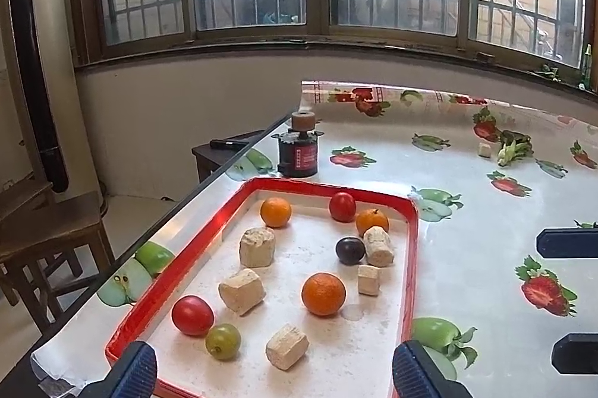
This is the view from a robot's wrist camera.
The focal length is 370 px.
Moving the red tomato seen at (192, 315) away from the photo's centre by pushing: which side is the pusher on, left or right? Right
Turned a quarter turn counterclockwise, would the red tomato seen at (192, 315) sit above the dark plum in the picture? No
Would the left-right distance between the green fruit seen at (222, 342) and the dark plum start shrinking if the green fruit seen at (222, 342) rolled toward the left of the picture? No
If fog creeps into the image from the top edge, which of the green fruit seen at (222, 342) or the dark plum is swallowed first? The dark plum
